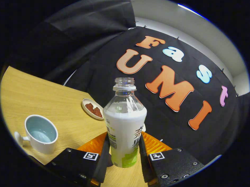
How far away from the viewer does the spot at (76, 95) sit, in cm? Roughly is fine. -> Approximately 49 cm.
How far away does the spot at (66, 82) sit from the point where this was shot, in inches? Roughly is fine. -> Approximately 32 in.
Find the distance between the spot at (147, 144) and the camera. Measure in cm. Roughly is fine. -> Approximately 9 cm.
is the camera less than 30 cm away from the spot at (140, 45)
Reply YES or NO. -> NO.
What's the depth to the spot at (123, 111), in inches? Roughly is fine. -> Approximately 3 in.
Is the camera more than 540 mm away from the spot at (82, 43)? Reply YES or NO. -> YES.
